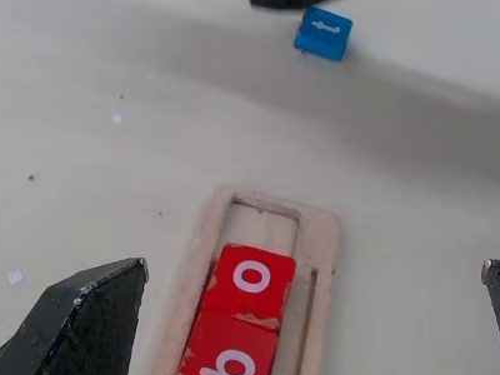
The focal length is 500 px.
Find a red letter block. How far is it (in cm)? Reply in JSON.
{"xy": [228, 360], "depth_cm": 17.7}
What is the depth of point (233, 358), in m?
0.18
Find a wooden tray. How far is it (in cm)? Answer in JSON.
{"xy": [244, 216], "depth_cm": 21.4}
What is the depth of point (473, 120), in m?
0.28
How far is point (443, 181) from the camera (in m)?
0.25
